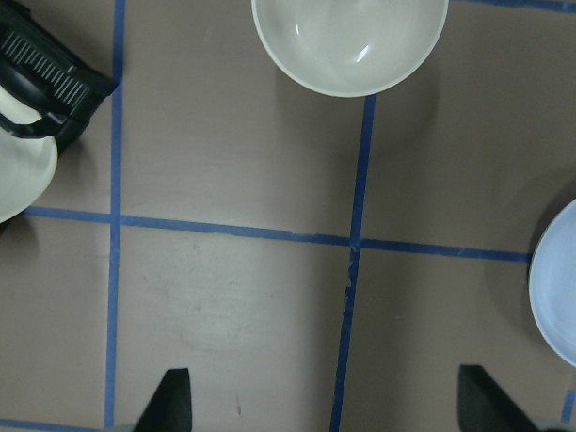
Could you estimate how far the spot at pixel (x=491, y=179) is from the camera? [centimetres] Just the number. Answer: 42.3
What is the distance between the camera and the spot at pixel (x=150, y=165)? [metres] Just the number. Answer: 0.427
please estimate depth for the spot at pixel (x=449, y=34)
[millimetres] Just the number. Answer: 404
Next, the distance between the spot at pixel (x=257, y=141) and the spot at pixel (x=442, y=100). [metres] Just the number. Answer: 0.180
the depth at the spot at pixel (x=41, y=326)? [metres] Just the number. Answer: 0.452
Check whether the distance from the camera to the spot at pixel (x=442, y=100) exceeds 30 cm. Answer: yes
